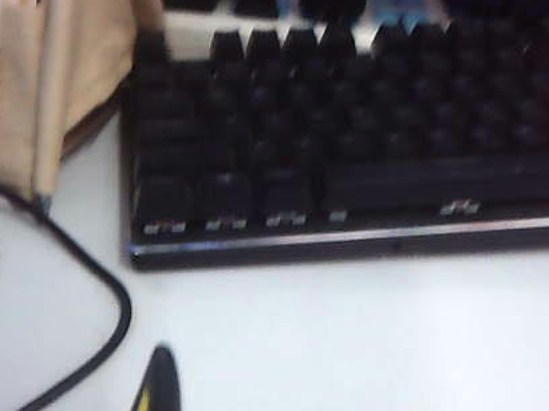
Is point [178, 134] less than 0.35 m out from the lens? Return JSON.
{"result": true}
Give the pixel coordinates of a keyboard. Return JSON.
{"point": [397, 131]}
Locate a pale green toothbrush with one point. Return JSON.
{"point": null}
